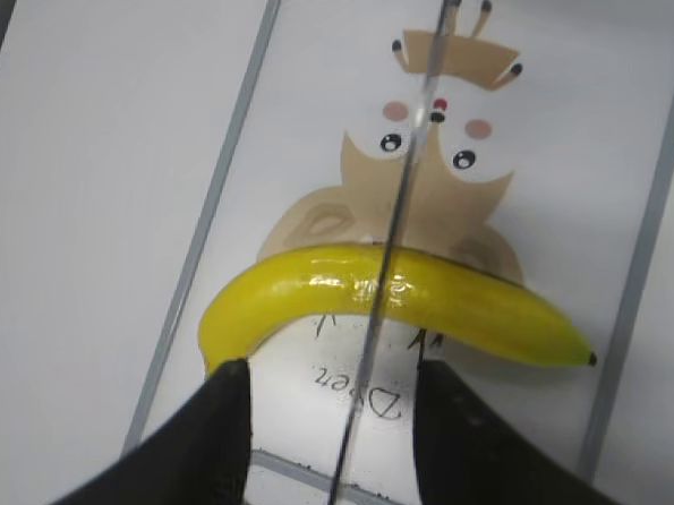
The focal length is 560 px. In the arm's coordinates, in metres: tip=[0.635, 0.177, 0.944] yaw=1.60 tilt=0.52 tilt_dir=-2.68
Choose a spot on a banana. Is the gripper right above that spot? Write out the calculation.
Banana: pixel (485, 311)
Spot straight below the gripper: (398, 355)
Gap right in the picture ~ 0.040 m
Gap up in the picture ~ 0.023 m
Picture right, in the arm's axes = (cos(yaw), sin(yaw)) = (cos(1.60), sin(1.60)) = (-0.029, 1.000)
Picture up, in the arm's axes = (-sin(yaw), cos(yaw)) = (-1.000, -0.029)
Move = gap right * picture right + gap up * picture up = 0.040 * (-0.029, 1.000) + 0.023 * (-1.000, -0.029) = (-0.024, 0.039) m
New position = tip + move = (0.635, 0.177) + (-0.024, 0.039) = (0.611, 0.216) m
Length of the move = sqrt((-0.024)**2 + 0.039**2) = 0.046 m
Lined up (within 0.02 m)? 0.046 >= 0.02, so no
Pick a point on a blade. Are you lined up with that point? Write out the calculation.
Blade: pixel (417, 140)
Spot straight below the gripper: (398, 355)
Gap right in the picture ~ 0.010 m
Gap up in the picture ~ 0.109 m
Picture right, in the arm's axes = (cos(yaw), sin(yaw)) = (cos(1.60), sin(1.60)) = (-0.029, 1.000)
Picture up, in the arm's axes = (-sin(yaw), cos(yaw)) = (-1.000, -0.029)
Move = gap right * picture right + gap up * picture up = 0.010 * (-0.029, 1.000) + 0.109 * (-1.000, -0.029) = (-0.109, 0.007) m
New position = tip + move = (0.635, 0.177) + (-0.109, 0.007) = (0.526, 0.184) m
Length of the move = sqrt((-0.109)**2 + 0.007**2) = 0.109 m
Lined up (within 0.02 m)? 0.109 >= 0.02, so no
